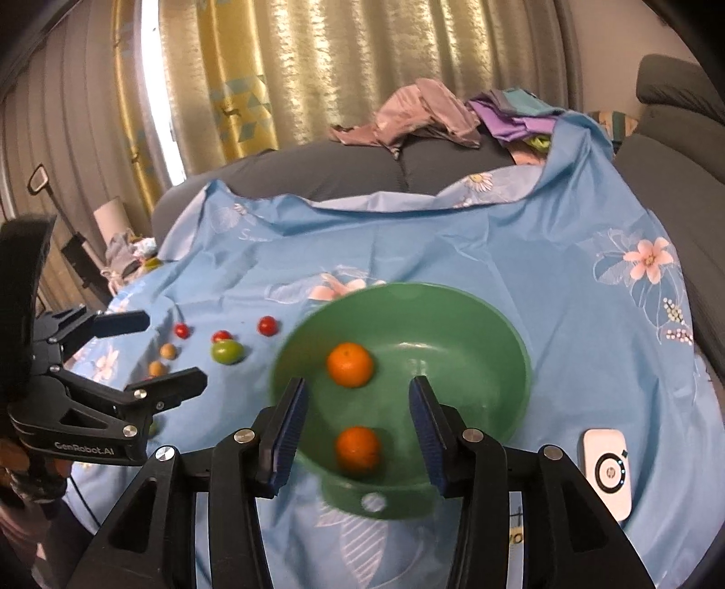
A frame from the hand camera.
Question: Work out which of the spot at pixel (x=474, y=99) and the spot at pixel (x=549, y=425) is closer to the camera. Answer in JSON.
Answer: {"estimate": "spot at pixel (x=549, y=425)"}

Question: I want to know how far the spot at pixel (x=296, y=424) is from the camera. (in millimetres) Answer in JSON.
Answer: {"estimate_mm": 95}

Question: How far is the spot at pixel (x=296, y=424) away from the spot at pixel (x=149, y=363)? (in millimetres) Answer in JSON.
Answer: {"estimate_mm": 390}

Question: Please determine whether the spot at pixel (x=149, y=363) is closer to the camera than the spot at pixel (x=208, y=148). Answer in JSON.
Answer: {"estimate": true}

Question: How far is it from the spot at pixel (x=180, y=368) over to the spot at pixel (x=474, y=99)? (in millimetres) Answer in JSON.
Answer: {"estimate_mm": 879}

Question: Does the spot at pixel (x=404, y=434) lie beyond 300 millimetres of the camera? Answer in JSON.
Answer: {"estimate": false}

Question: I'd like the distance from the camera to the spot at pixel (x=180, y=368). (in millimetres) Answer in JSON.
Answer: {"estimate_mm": 341}

